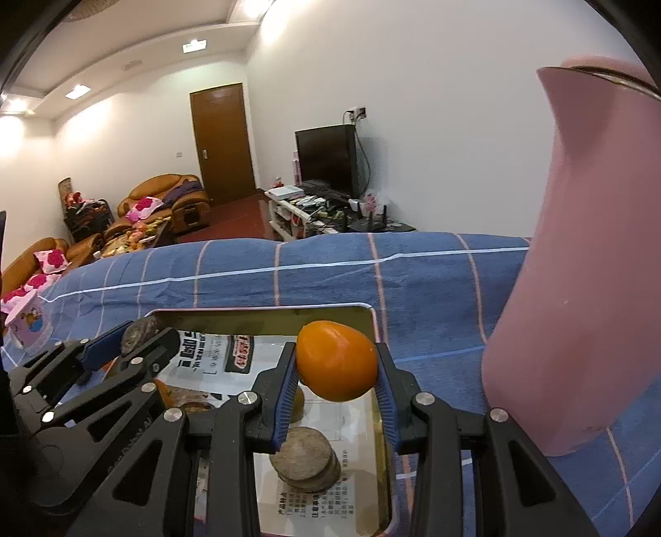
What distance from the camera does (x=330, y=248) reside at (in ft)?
0.764

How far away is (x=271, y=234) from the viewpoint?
251.2 centimetres

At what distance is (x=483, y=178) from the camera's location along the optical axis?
31.61 inches

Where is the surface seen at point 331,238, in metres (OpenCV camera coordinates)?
(-0.002, -0.045, 0.243)

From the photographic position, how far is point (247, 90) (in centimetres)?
309.9

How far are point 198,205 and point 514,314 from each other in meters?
3.347

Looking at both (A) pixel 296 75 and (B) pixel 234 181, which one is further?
(B) pixel 234 181

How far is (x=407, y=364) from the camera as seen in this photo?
18.6 cm

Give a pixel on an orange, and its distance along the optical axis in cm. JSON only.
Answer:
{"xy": [336, 362], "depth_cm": 9.6}

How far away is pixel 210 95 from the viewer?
2858mm

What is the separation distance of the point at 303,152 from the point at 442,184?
3.880 feet

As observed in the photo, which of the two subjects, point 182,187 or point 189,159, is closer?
point 182,187

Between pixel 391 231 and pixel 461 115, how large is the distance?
2.183 feet

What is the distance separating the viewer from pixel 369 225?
1.167 meters

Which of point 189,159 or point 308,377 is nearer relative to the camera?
point 308,377

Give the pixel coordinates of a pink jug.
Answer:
[586,268]

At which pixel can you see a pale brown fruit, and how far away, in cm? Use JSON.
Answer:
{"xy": [303, 457], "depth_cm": 10.4}

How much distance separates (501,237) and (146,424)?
1.037 ft

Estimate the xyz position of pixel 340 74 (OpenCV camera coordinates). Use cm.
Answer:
(4.7, -140.3, 126.1)

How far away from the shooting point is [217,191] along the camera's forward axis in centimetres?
370.9
